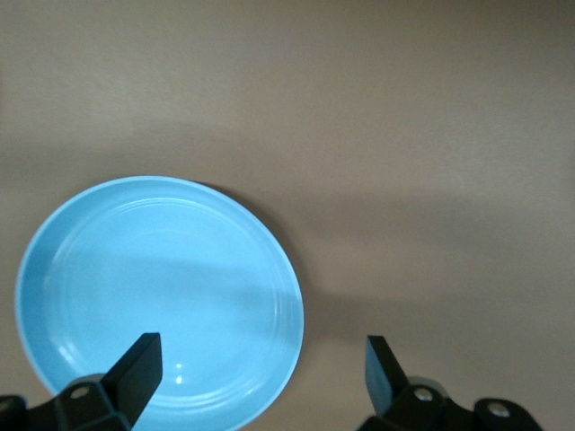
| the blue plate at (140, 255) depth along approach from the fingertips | 0.09 m |
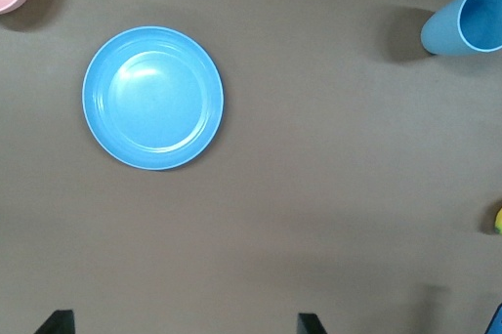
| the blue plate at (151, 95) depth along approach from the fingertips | 0.41 m |
